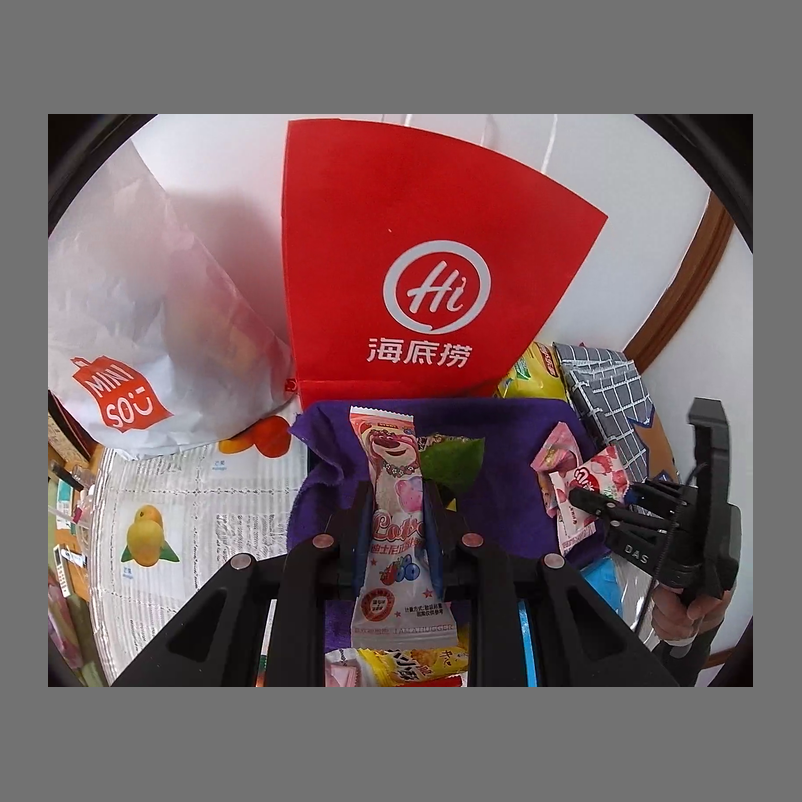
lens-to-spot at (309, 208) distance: 115mm
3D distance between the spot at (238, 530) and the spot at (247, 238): 275mm
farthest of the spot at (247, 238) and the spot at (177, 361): the spot at (247, 238)
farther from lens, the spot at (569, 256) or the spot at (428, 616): the spot at (569, 256)
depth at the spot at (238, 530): 196mm
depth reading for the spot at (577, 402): 315mm
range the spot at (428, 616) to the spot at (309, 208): 207mm
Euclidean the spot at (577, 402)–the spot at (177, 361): 439mm
